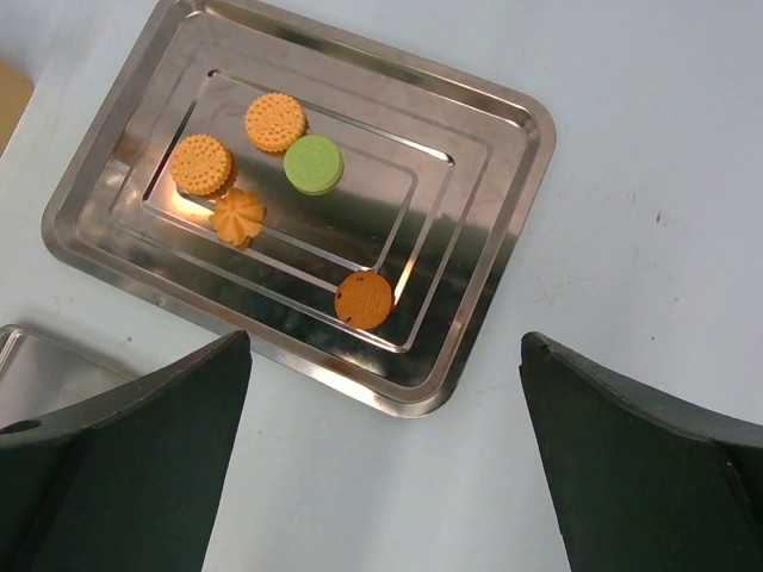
Along the direction of approach, how far does the small steel tray at [448, 149] lie ahead of the tips, in cm? A rough figure will do.
23cm or so.

Tell me how far the end effector's fingertips are from the orange cookie at [364, 300]. Measure in cm. A rough figure will do.
19cm.

How far do I shift left or right to line up with the small steel tray at [448, 149], in cm? A rough figure will do.
5cm right.

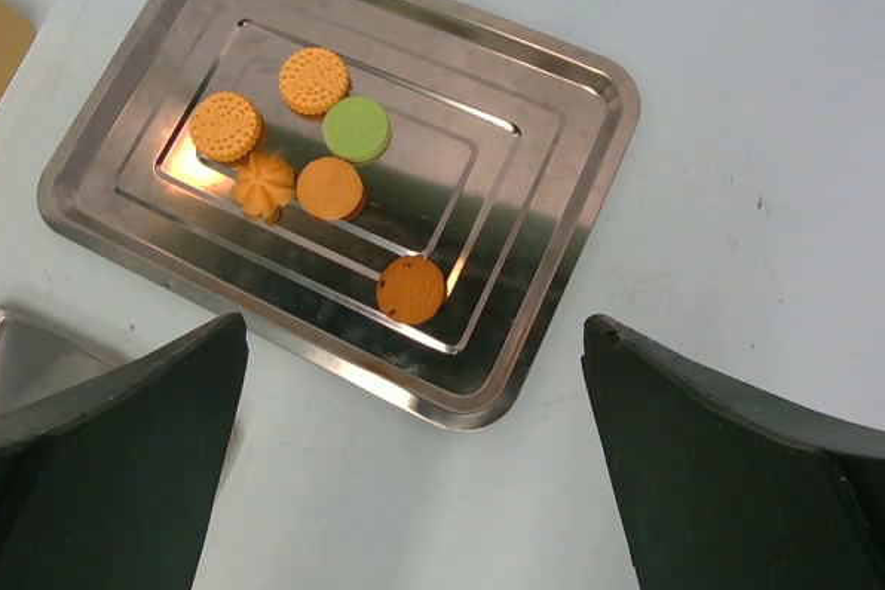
Along the direction of approach, how far does the orange cookie at [412, 287] lie ahead of the tips, in cm? A rough figure will do.
13cm or so.

Tell me how far the end effector's fingertips are from the small steel tray at [514, 122]. Measure in cm. A rough figure will do.
27cm.

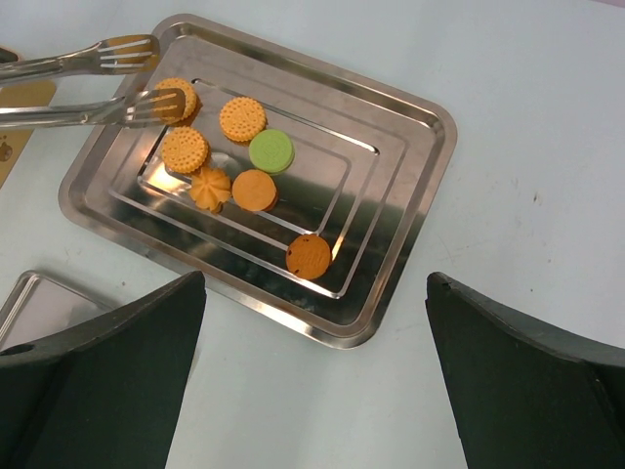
Along the direction of approach, how far does the small steel tray at [374, 146] lie ahead of the tips, in cm? A rough figure will do.
23cm or so.

